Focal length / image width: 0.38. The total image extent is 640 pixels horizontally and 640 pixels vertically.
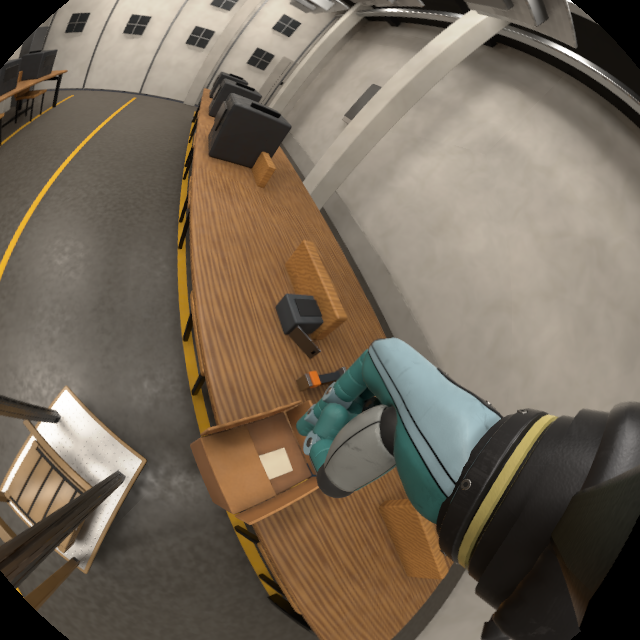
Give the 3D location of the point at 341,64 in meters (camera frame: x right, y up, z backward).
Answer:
(0.511, 6.067, -3.518)

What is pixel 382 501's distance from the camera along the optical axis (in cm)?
78.0

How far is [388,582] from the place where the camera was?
543 millimetres

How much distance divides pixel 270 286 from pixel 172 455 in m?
1.049

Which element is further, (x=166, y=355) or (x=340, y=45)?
(x=340, y=45)

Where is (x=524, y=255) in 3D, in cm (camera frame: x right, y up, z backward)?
(205.2, 64.7, -179.5)

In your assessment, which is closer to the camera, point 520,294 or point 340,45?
point 520,294

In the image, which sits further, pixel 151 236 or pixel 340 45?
pixel 340 45

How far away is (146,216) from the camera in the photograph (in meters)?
1.666

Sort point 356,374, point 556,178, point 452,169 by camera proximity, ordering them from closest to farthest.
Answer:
point 356,374 → point 556,178 → point 452,169

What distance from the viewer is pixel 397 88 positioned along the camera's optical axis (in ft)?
5.039

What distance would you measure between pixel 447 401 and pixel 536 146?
3.322m

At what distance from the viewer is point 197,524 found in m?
0.856

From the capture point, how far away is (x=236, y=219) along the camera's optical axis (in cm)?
118.1

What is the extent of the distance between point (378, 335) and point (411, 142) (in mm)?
3038

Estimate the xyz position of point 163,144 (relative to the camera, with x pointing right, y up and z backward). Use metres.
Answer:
(-2.213, 2.482, -2.328)

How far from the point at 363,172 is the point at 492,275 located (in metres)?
2.493

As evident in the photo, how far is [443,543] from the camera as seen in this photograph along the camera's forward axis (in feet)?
0.143

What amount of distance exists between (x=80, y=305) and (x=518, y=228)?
12.272 ft

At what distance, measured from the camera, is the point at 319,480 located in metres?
0.105

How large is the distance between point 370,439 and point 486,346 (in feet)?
8.827

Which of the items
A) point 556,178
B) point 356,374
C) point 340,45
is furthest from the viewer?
point 340,45

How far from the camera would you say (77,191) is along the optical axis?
4.080 ft
